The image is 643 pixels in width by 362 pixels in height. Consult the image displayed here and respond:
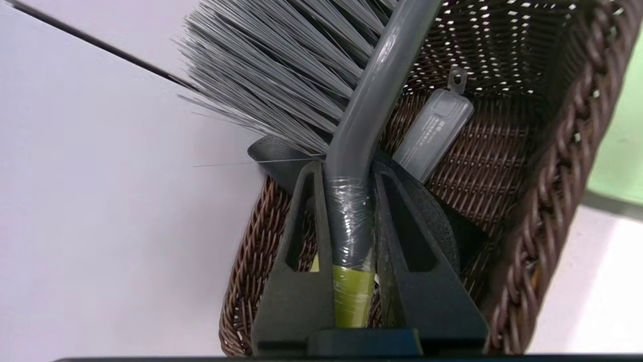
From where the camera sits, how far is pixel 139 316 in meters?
0.232

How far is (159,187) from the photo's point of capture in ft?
0.712

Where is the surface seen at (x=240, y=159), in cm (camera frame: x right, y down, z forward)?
(-6.0, -1.5, 25.0)

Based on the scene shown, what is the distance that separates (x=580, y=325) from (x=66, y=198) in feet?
1.026

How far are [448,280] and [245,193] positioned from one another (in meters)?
0.206

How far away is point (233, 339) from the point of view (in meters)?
0.250

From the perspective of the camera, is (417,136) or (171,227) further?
(417,136)

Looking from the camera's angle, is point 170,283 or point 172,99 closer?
point 172,99

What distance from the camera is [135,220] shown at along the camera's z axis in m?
0.213

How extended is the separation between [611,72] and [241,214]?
0.779 feet

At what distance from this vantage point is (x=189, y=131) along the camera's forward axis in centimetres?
22.0

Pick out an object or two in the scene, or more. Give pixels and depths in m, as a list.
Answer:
- dark basket [532, 201]: 0.141 m

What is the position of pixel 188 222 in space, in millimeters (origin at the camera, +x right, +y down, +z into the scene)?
(-95, 32, 237)

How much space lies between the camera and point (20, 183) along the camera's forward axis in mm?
171

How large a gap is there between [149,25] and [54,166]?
96mm

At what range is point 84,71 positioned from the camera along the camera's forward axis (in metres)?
0.175

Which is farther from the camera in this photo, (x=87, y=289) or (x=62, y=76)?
(x=87, y=289)

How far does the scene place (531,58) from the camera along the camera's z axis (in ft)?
0.662
